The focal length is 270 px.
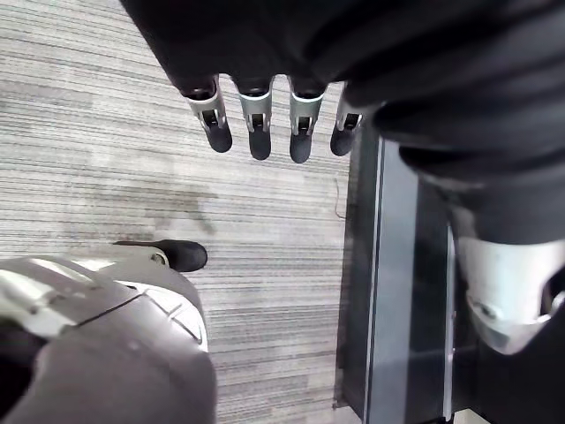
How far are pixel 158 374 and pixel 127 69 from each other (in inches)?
24.95

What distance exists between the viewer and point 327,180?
697mm

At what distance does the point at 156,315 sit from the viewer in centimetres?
14.6

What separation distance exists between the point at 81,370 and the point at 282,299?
0.576 m

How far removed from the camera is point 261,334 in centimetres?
62.8

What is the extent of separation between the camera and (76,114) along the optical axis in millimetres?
518

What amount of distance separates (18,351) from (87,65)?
629 millimetres

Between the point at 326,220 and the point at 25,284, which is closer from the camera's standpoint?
the point at 25,284

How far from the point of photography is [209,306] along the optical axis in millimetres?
593

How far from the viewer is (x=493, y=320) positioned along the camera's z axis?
98 millimetres

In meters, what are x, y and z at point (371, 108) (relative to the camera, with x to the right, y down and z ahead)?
(0.023, -0.031, 0.075)

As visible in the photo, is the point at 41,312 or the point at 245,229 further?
the point at 245,229

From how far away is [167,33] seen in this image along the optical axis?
0.068m

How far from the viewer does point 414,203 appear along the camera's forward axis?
2.006 ft

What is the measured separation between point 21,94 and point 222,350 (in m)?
0.635

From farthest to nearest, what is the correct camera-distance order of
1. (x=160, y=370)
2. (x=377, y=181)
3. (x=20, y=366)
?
(x=377, y=181) > (x=160, y=370) > (x=20, y=366)

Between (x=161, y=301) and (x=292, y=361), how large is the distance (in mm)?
578

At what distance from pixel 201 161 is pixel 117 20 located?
1.033 ft

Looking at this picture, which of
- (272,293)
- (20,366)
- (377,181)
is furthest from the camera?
(272,293)

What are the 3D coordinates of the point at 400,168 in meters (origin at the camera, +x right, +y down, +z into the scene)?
(0.247, -0.116, 0.601)

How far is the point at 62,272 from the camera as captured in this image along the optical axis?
0.418 feet

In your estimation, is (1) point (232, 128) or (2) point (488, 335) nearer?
(2) point (488, 335)

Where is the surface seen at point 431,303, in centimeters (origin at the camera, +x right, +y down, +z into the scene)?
(32.4, 19.2, 61.8)
